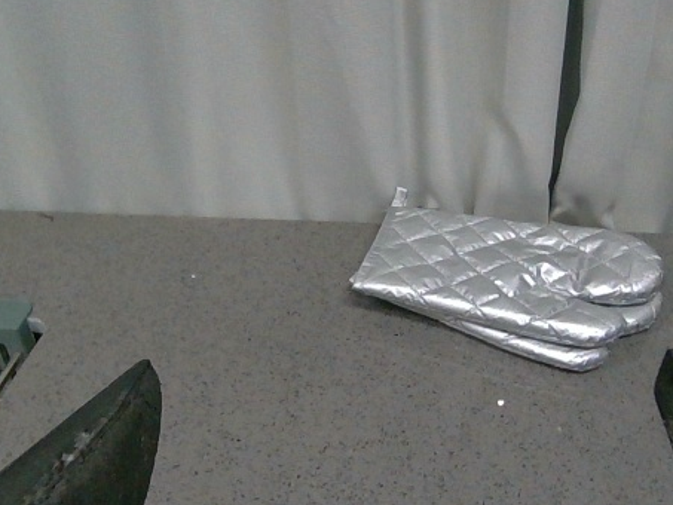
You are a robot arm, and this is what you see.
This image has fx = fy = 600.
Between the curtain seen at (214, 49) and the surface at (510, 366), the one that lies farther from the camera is the curtain seen at (214, 49).
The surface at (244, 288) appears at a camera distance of 55 centimetres.
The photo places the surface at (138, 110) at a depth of 60 centimetres.
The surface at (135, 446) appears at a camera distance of 9 centimetres.
